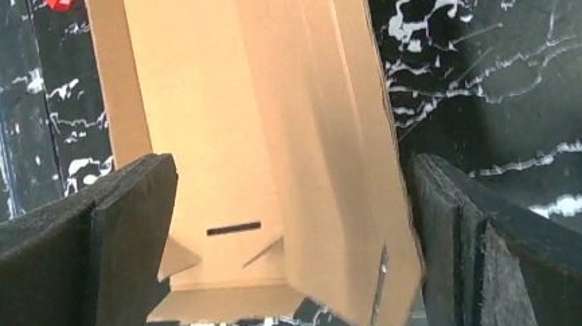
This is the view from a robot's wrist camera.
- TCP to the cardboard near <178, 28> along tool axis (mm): 189
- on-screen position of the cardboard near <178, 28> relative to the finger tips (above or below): above
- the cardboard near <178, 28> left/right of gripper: left
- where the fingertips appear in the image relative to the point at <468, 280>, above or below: above
